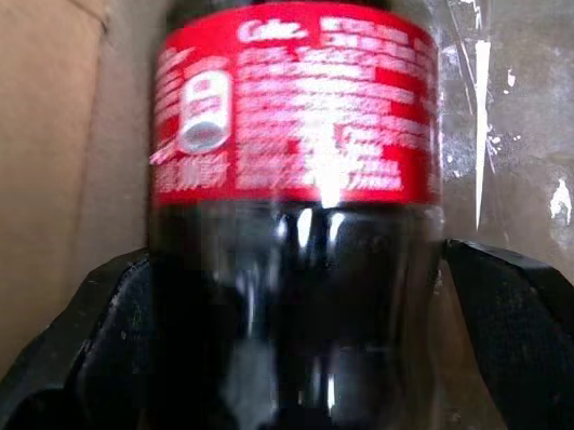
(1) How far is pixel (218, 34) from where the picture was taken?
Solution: 3.0 in.
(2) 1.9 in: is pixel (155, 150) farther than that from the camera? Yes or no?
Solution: Yes.
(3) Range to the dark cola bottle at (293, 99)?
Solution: 2.9 in.
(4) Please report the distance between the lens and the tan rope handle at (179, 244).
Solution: This image doesn't seem to have a tan rope handle in it.
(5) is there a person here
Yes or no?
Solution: No.
